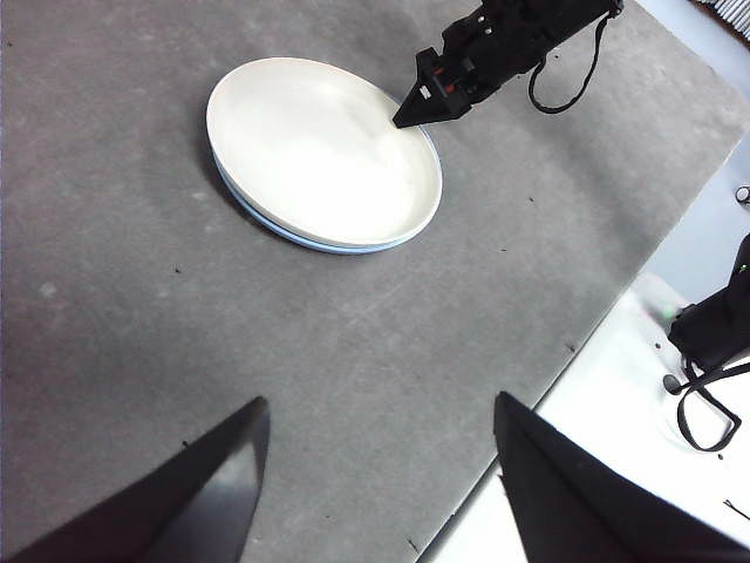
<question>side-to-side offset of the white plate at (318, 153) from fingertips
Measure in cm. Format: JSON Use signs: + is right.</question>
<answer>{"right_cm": -5.9}</answer>
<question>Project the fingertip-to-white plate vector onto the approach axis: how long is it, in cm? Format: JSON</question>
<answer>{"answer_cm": 37.9}</answer>
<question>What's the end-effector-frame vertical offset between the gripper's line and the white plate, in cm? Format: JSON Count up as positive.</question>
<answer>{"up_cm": 1.3}</answer>
